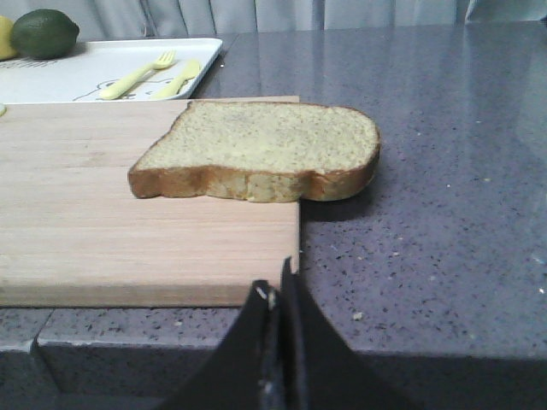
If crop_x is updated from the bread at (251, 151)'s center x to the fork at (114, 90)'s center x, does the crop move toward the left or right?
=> left
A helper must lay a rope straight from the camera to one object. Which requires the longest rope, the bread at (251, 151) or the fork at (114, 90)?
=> the fork
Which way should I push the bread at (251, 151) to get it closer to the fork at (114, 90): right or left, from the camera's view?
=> left
